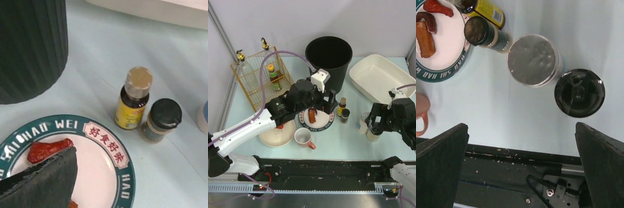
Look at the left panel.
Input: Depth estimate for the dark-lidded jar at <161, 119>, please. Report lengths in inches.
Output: 12.8 inches
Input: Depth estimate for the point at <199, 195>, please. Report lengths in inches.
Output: 15.5 inches
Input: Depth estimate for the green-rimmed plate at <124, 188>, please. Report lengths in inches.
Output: 15.1 inches
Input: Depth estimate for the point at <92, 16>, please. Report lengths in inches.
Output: 19.7 inches
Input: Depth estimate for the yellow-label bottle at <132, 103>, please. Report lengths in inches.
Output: 12.9 inches
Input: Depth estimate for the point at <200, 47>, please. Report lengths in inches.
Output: 19.0 inches
